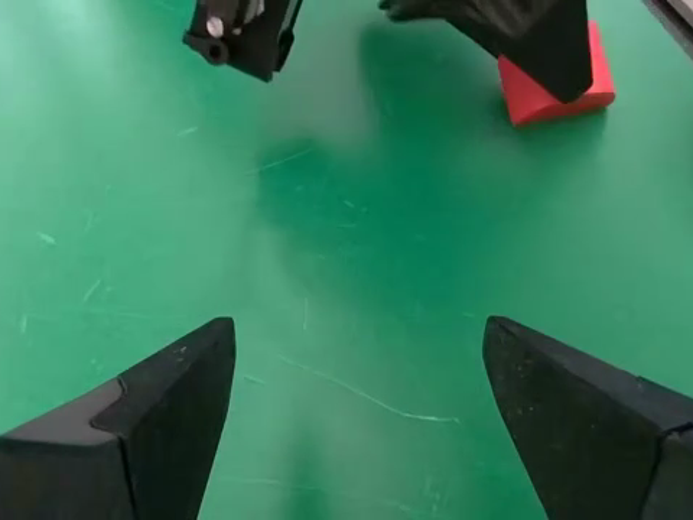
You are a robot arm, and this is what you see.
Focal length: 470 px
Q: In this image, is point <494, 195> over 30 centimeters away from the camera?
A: No
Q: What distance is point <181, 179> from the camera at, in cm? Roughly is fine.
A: 20
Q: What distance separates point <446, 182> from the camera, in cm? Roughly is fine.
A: 18
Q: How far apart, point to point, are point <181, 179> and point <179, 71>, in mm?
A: 82
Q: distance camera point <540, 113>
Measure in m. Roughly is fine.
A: 0.18
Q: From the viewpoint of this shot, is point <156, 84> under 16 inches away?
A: Yes
